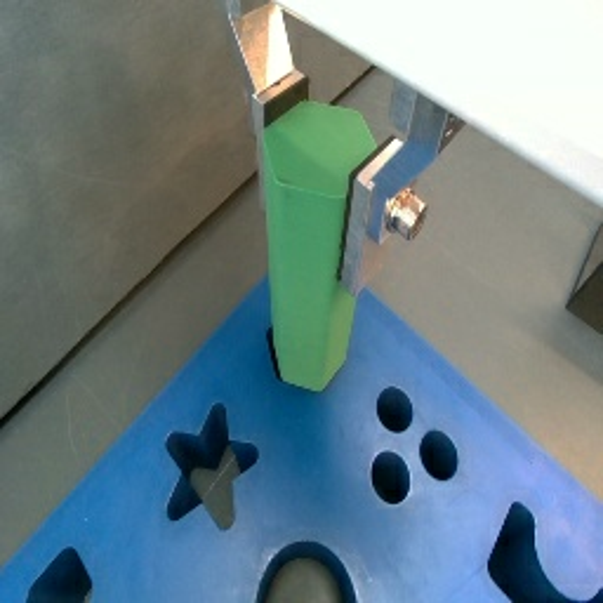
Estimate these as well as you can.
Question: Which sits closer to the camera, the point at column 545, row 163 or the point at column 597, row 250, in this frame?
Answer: the point at column 545, row 163

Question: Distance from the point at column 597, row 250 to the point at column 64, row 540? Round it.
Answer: 37 centimeters

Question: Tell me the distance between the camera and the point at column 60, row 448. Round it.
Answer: 23 centimeters

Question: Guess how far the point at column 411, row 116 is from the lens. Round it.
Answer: 10 centimeters

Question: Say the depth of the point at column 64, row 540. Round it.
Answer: 16 centimeters

